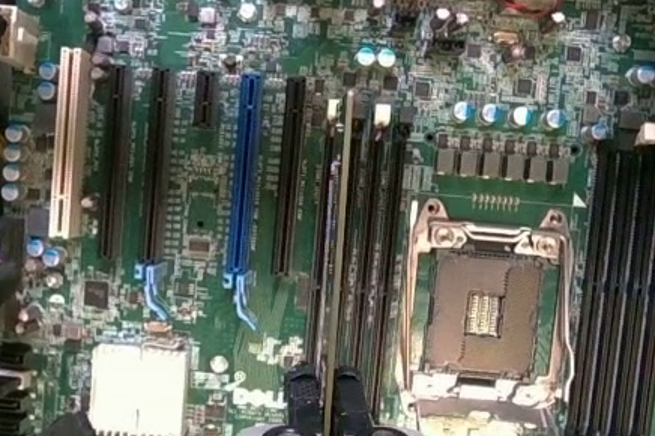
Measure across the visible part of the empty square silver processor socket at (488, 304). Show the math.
True size ≈ 8.2 cm
Edges: (484, 400), (492, 223)
Size in the image = √((492 − 484)² + (400 − 223)²) = 177 px
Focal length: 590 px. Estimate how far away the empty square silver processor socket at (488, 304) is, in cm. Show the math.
Distance from the camera = focal length × true size / size in the image = 590 × 8.2 / 177 = 27.3 cm
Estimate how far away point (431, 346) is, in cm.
27.4
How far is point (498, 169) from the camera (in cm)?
26.6
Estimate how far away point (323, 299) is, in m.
0.28
